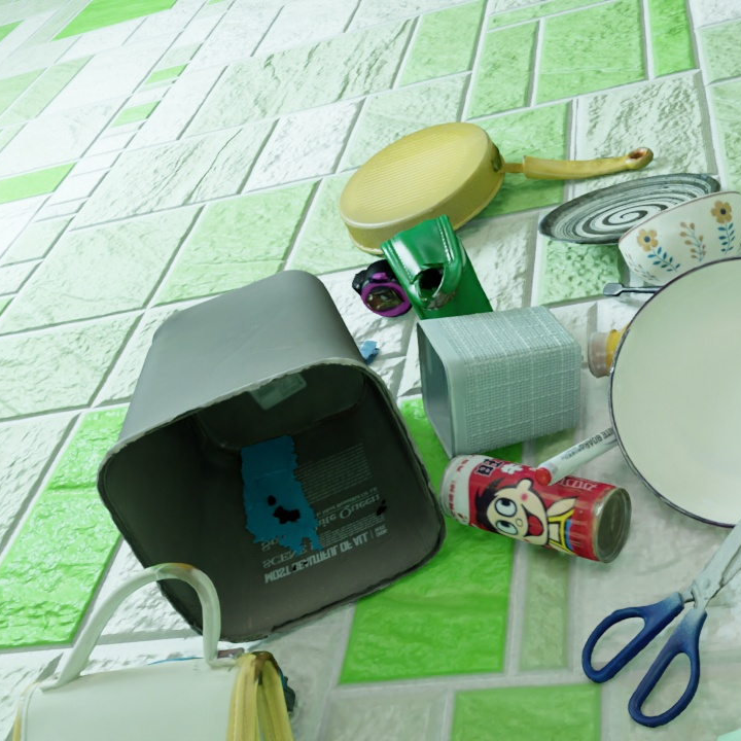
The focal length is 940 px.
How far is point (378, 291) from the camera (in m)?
0.912
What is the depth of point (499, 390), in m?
0.703
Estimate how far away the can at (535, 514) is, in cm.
67.6
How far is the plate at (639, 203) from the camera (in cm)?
91.6
